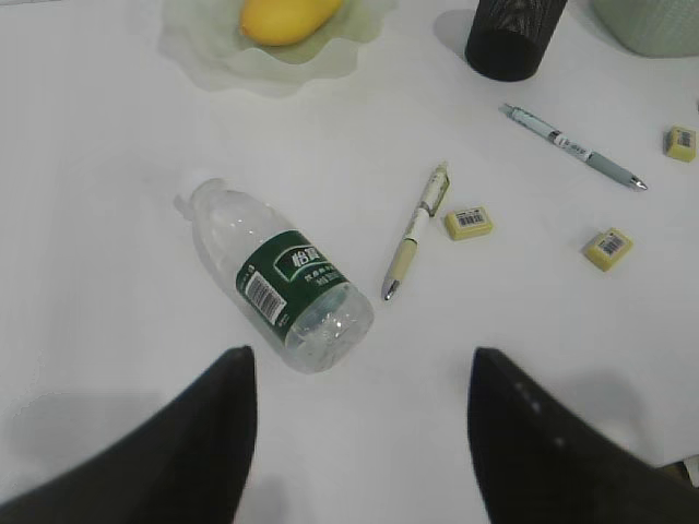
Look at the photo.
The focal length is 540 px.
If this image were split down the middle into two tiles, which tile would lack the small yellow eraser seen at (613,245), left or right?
Left.
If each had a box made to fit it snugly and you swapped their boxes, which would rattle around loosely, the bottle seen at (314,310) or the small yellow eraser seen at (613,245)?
The small yellow eraser.
